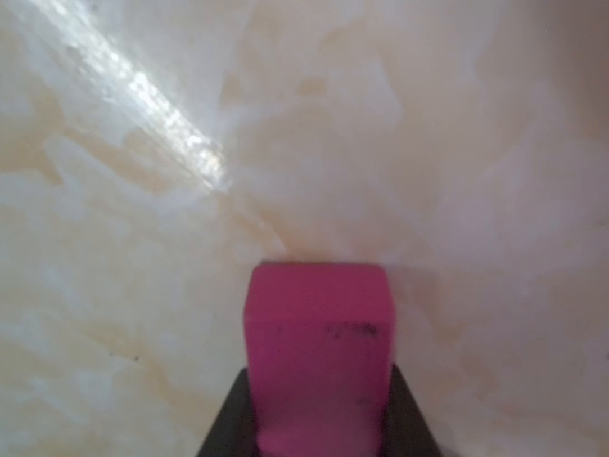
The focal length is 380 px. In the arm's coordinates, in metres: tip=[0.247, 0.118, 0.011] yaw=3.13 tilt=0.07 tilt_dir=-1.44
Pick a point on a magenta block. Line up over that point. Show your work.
Magenta block: pixel (318, 309)
Going straight down, the gripper lands at: (310, 389)
Offset right in the image ~ 0.002 m
Offset up in the image ~ 0.034 m
Image right, in the arm's axes = (cos(yaw), sin(yaw)) = (cos(3.13), sin(3.13)) = (-1.000, 0.012)
Image up, in the arm's axes = (-sin(yaw), cos(yaw)) = (-0.012, -1.000)
Move = offset right * image right + offset up * image up = 0.002 * (-1.000, 0.012) + 0.034 * (-0.012, -1.000) = (-0.002, -0.034) m
New position = tip + move = (0.247, 0.118) + (-0.002, -0.034) = (0.245, 0.084) m
Length of the move = sqrt((-0.002)**2 + (-0.034)**2) = 0.034 m
Lined up already (within 0.02 m)? 0.034 >= 0.02, so no
